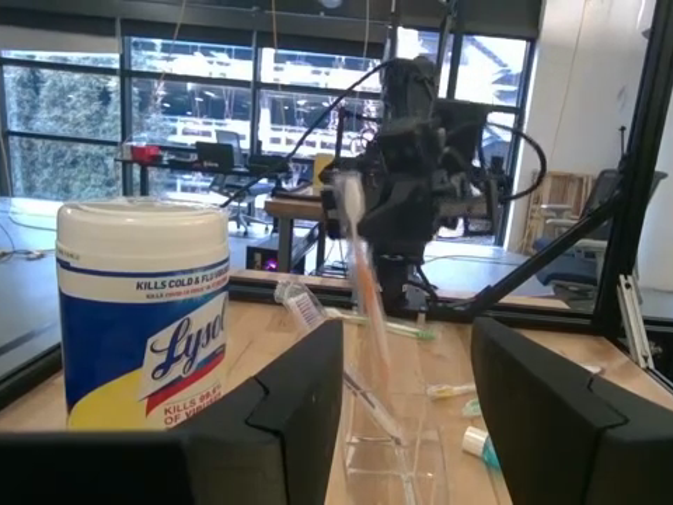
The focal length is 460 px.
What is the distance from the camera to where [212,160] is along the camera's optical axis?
4.054 meters

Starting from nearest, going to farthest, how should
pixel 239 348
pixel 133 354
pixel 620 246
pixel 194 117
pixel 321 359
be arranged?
pixel 321 359 → pixel 133 354 → pixel 239 348 → pixel 620 246 → pixel 194 117

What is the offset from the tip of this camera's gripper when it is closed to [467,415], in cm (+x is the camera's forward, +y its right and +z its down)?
(36.5, 12.2, 15.5)

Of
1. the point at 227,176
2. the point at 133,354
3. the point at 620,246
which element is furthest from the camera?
the point at 227,176

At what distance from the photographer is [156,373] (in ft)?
0.985

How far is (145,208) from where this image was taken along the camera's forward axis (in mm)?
303

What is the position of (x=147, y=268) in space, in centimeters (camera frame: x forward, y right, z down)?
(28.5, -11.4, 1.0)

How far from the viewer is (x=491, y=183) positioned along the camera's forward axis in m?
0.402

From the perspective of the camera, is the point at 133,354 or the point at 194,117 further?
the point at 194,117

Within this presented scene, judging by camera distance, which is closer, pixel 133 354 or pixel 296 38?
pixel 133 354

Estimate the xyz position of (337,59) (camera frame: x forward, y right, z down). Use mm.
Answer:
(4425, 14, -1871)

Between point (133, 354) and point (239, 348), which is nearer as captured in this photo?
point (133, 354)

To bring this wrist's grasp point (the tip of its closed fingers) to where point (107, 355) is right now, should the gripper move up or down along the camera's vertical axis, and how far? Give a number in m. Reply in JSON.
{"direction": "down", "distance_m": 0.044}

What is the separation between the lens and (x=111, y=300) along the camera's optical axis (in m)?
0.285

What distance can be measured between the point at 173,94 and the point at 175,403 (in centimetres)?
492.4

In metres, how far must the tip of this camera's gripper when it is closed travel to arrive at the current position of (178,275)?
0.220

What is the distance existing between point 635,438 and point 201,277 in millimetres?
283

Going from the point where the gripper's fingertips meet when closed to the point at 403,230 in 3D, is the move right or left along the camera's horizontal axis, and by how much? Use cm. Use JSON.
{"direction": "right", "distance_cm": 4.3}

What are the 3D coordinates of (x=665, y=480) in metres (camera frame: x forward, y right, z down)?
(0.044, 0.034, 0.024)

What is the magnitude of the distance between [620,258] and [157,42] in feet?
16.259

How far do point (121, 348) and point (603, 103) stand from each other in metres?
5.056

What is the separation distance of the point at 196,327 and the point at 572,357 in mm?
557

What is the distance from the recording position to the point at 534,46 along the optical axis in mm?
4318

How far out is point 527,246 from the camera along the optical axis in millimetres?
4374

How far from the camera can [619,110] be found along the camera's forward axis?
4.240 m

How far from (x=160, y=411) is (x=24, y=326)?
9.338ft

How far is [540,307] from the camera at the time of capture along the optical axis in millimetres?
779
